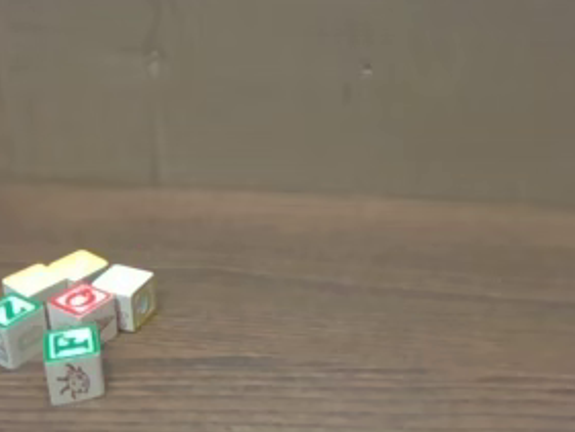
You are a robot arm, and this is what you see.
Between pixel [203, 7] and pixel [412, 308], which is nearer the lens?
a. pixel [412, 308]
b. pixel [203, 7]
a.
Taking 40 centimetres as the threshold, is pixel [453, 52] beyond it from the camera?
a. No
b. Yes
b.
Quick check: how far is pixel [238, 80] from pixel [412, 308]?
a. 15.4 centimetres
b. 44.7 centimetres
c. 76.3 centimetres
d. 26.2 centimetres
d.
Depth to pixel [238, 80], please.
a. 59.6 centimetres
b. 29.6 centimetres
a.
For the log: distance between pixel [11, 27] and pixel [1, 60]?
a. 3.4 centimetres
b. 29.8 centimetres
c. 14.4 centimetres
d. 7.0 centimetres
a.
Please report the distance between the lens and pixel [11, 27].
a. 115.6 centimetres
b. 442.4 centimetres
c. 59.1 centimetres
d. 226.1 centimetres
c.
